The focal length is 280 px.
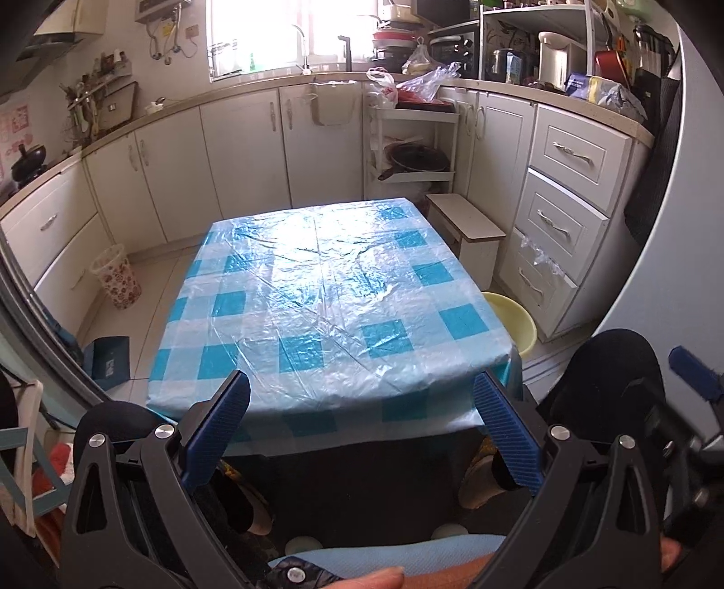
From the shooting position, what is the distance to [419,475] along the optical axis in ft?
1.848

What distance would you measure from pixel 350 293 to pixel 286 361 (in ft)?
0.475

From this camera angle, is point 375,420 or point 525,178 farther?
point 525,178

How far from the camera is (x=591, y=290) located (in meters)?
0.631

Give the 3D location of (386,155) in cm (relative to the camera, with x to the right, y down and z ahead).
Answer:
(12.1, -63.1, 115.8)

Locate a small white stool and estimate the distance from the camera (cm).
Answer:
(466, 226), 90.8 cm

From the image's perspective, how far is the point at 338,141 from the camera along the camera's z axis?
1140mm

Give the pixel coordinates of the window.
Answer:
(289, 32)

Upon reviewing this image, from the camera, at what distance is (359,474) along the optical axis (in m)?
0.572

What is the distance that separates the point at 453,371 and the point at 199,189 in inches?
53.18

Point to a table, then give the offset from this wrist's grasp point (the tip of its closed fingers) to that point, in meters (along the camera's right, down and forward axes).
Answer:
(332, 295), offset (-0.040, -0.034, 0.282)

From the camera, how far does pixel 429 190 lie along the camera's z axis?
1200 mm

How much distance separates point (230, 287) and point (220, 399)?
381mm

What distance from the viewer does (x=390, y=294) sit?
412 mm

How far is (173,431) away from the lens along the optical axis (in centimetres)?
6.5

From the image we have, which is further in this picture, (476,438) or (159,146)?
(159,146)

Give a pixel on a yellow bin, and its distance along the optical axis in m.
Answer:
[513, 319], 0.632 m

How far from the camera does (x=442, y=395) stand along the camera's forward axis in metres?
0.300

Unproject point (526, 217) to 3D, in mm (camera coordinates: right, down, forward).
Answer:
(539, -250, 764)

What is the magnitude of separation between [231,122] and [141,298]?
3.005ft

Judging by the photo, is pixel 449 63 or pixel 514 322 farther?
pixel 449 63

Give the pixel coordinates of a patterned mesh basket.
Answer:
(115,276)
